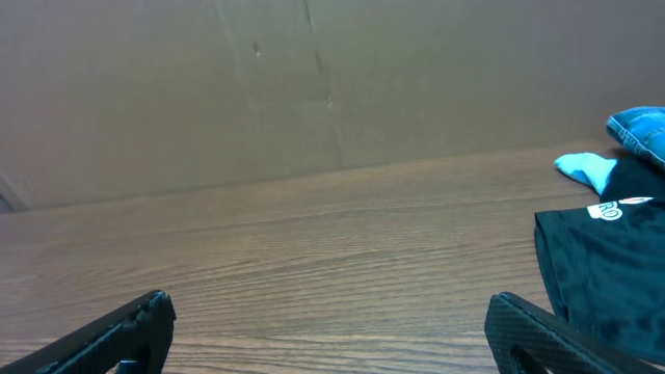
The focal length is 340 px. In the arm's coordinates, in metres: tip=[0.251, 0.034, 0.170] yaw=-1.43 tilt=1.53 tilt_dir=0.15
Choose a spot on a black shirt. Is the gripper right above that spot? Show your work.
Black shirt: at (608, 261)
Spot straight below the gripper: below the picture
Gap right in the picture ≈ 0.224 m
Gap up in the picture ≈ 0.173 m
Picture right, in the arm's axes = (cos(yaw), sin(yaw)) = (cos(-1.43), sin(-1.43)) = (0.140, -0.990)
Picture up, in the arm's axes = (-sin(yaw), cos(yaw)) = (0.990, 0.140)
Move = gap right × picture right + gap up × picture up = 0.224 × (0.140, -0.990) + 0.173 × (0.990, 0.140) = (0.203, -0.198) m
Goal = tip + move = (0.251, 0.034) + (0.203, -0.198) = (0.454, -0.164) m
Distance to move = √(0.203² + (-0.198)²) = 0.284 m
Lined up (within 0.02 m)? 0.284 ≥ 0.02, so no
